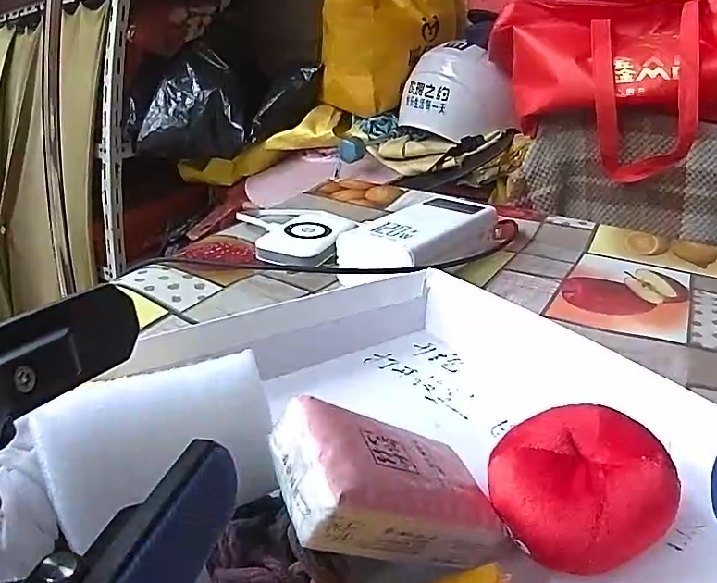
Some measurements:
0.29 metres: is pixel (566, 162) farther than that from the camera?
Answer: Yes.
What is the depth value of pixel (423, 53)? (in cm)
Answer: From the viewpoint of this photo, pixel (423, 53) is 89.1 centimetres away.
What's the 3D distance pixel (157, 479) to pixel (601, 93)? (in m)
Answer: Straight-line distance, pixel (157, 479) to pixel (601, 93): 0.615 metres.
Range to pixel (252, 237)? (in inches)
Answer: In this image, the depth of pixel (252, 237) is roughly 20.4 inches.
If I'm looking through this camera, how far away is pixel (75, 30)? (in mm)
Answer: The depth of pixel (75, 30) is 948 millimetres.
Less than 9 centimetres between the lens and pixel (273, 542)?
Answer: No.
